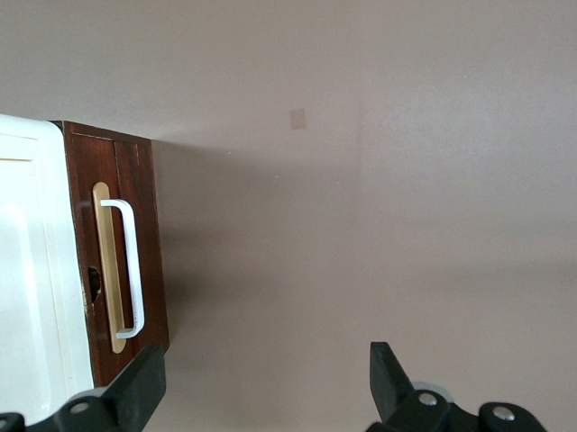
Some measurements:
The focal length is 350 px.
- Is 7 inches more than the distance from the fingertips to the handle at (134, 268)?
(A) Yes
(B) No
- B
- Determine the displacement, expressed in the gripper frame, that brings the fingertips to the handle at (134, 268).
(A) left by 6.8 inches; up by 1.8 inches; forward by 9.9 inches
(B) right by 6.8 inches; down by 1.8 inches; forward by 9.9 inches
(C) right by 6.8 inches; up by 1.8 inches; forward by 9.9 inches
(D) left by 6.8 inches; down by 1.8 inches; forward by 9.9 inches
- D
